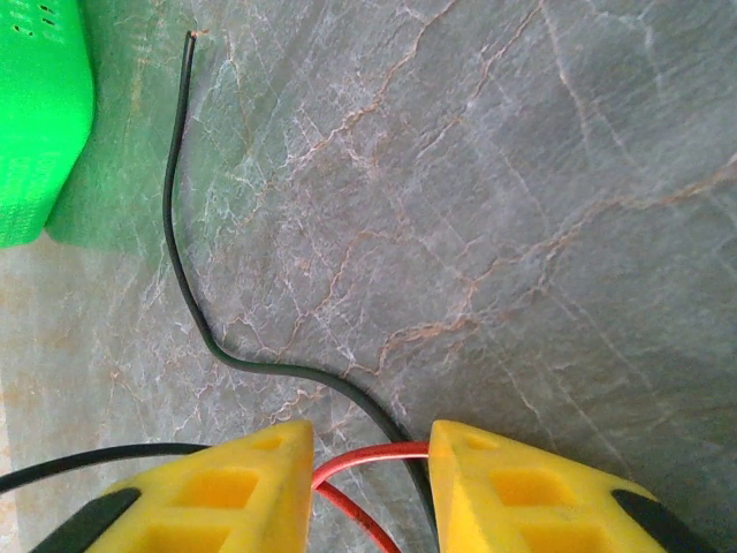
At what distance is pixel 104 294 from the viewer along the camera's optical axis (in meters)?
0.25

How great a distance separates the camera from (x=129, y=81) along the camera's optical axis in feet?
0.68

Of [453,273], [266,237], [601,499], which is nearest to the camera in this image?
[601,499]

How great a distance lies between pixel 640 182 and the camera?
6.8 centimetres

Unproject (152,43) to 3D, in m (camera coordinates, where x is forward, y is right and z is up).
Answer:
(0.186, -0.092, 0.096)

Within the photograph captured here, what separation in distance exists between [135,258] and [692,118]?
0.22m

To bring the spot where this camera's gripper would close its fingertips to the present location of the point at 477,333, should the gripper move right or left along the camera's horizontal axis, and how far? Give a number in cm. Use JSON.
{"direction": "right", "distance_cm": 2.0}

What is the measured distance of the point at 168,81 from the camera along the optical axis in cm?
17.8

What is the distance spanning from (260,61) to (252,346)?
3.47 inches

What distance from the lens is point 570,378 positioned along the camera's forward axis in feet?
0.25

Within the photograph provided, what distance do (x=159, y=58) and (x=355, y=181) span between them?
128mm

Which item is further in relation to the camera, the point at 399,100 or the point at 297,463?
the point at 399,100

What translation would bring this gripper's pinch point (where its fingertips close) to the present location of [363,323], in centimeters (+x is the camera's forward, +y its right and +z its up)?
(1.8, -0.3, 2.3)

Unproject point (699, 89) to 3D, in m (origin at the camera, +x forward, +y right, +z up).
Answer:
(0.062, 0.046, 0.026)

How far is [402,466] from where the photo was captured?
105 millimetres

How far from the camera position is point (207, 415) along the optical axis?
0.17m

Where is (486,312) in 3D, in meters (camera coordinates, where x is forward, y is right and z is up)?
(0.087, 0.022, -0.008)

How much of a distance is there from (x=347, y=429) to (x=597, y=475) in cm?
6.5

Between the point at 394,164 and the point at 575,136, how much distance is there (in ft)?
0.13

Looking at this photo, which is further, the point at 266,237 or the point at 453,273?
the point at 266,237

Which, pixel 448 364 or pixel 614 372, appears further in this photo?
pixel 448 364

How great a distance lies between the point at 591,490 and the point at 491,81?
0.231 feet

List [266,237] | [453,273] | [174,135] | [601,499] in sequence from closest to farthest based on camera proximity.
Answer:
1. [601,499]
2. [453,273]
3. [266,237]
4. [174,135]

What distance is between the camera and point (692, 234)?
2.51 inches

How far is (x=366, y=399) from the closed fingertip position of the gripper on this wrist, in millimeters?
18

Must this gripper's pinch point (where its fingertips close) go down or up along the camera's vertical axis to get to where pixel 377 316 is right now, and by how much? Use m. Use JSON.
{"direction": "up", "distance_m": 0.025}

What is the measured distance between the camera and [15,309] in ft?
1.48
